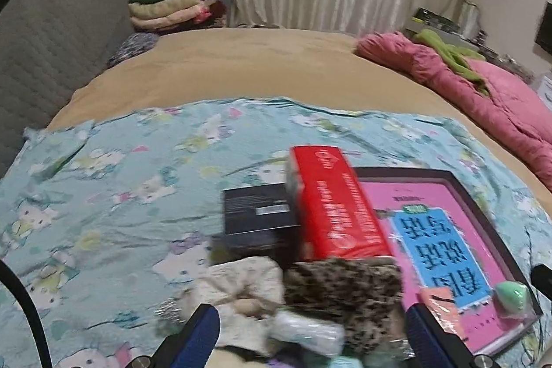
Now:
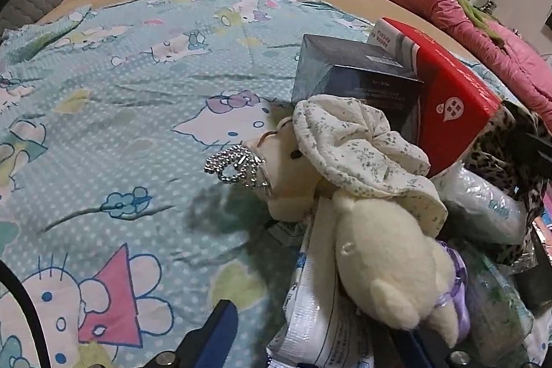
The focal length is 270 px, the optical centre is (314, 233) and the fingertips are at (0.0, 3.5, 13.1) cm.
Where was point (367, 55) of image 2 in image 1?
[261, 207]
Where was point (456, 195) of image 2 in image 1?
[275, 331]
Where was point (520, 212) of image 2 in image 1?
[335, 336]
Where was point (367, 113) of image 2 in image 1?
[235, 279]
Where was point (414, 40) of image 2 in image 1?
[304, 178]
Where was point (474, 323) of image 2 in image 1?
out of view
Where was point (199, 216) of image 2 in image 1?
[161, 329]
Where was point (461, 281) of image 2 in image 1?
out of view
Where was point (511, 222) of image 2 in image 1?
[323, 344]
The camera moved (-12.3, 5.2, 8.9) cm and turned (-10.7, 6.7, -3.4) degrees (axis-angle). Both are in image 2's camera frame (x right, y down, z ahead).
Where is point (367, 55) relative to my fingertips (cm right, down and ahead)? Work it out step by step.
In image 1: (261, 207)
Lens distortion: too large to triangulate
Estimated depth: about 16.6 cm
Right of the camera: about 4.0 cm
Down from the camera: about -13.3 cm
Offset = (right, down, depth) - fingertips = (4.0, -13.3, 16.6) - (0.0, 3.5, 13.1) = (4.0, -16.8, 3.5) cm
Between the fingers? no
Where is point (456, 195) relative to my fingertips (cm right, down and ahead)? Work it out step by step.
In image 1: (275, 331)
Lens distortion: too large to triangulate
Estimated depth: about 11.1 cm
Right of the camera: about 6.5 cm
Down from the camera: about -1.8 cm
Offset = (right, down, depth) - fingertips = (6.5, -1.8, 11.1) - (0.0, 3.5, 13.1) = (6.5, -5.3, -2.0) cm
Between the fingers? no
